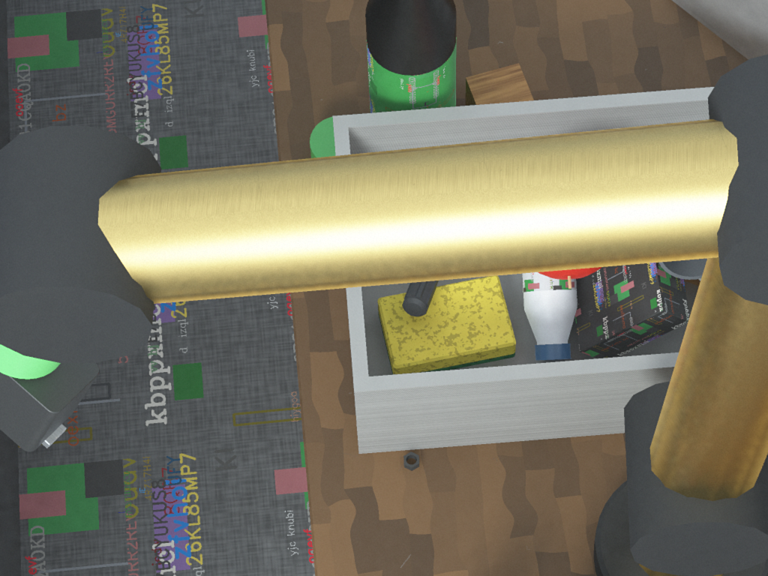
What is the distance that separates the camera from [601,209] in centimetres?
143.6

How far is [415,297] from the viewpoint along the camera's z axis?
203.0 centimetres

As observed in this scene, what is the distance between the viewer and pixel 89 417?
2801 mm

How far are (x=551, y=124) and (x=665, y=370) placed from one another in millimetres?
256

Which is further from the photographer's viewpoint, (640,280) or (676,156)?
(640,280)

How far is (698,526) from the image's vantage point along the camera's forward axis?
176.8 cm

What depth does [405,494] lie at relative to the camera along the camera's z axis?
6.599 feet

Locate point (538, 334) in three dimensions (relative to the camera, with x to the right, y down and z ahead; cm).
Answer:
(13.0, 4.0, 204.2)

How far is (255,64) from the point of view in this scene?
9.929 ft

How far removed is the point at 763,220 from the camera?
1383 mm

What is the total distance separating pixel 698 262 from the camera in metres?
1.997

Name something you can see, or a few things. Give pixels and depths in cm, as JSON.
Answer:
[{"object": "sponge", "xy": [448, 328], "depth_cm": 205.1}]

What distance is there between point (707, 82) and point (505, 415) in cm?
41.0

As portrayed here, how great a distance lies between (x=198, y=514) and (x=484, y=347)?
786mm

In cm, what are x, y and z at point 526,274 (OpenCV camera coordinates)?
(12.1, -1.2, 204.1)

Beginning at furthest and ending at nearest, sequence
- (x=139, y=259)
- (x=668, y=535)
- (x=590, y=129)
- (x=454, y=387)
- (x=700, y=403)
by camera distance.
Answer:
(x=590, y=129)
(x=454, y=387)
(x=668, y=535)
(x=700, y=403)
(x=139, y=259)

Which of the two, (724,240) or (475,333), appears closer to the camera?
(724,240)

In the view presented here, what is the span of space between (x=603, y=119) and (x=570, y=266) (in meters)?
0.605
